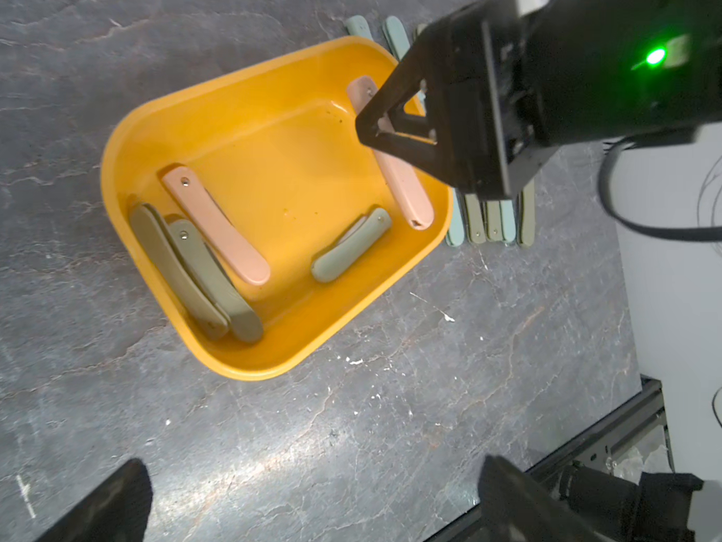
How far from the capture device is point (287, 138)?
0.293m

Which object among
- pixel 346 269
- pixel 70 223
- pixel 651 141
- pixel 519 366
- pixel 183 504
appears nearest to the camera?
pixel 651 141

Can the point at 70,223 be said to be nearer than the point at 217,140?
Yes

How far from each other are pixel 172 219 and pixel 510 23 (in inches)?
8.53

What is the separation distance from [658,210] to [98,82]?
75.9cm

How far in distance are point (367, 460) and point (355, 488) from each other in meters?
0.024

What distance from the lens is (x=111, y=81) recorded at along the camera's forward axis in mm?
222

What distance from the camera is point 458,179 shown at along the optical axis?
0.170 metres

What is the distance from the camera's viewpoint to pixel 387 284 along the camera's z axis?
26.2 cm

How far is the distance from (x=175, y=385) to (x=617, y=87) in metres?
0.269

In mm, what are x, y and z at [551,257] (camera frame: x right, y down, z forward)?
(250, -16, 513)

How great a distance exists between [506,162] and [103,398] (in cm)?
25.8

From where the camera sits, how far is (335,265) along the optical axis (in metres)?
0.301

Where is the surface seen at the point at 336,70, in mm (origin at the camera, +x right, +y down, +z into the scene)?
(-22, -153, 286)

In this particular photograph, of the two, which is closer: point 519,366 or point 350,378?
point 350,378

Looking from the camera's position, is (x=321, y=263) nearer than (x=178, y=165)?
No

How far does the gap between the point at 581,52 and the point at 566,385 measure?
476 millimetres

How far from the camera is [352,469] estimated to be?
305mm

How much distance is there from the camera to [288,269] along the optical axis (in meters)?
0.283

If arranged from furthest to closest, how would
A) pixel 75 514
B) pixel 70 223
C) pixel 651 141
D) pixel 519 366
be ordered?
pixel 519 366, pixel 70 223, pixel 651 141, pixel 75 514

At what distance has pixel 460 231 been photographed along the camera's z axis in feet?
1.314

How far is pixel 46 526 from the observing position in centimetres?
18.1

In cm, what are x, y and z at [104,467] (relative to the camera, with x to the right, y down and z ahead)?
(-16.4, 11.7, 20.0)
